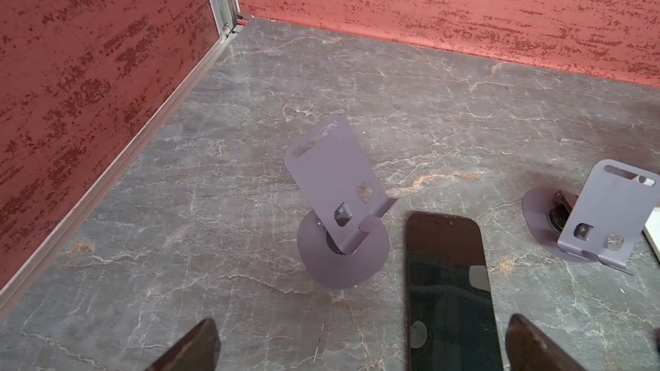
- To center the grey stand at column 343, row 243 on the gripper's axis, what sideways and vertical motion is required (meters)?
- Left: 0.011 m, down: 0.053 m.
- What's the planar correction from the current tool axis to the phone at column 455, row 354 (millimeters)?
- Right: 73 mm, down: 130 mm.
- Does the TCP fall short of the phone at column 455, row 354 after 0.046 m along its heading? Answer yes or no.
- Yes.
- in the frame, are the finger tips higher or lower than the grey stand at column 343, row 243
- Lower.
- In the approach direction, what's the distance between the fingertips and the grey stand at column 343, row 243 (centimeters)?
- Around 10.4 cm.
